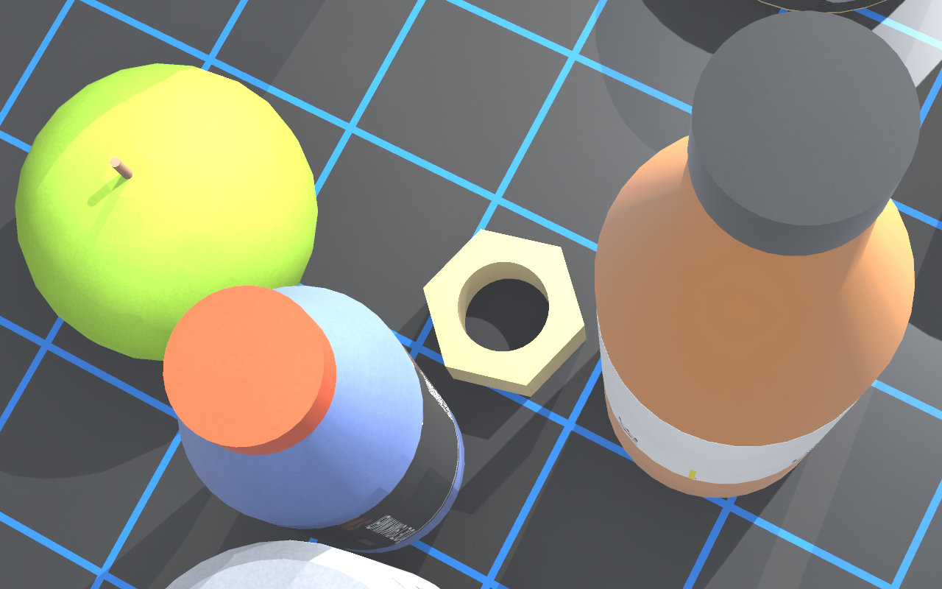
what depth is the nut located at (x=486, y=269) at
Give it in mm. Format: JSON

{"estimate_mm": 435}

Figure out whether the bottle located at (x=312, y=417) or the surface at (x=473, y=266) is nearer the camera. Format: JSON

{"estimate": "bottle located at (x=312, y=417)"}

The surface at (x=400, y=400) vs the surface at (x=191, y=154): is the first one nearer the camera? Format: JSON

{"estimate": true}

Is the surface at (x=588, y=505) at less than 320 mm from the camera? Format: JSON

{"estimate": false}

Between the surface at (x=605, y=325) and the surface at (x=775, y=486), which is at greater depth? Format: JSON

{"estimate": "surface at (x=775, y=486)"}

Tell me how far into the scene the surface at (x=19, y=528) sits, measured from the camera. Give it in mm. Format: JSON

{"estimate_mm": 449}

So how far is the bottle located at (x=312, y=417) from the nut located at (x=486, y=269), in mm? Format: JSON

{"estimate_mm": 145}

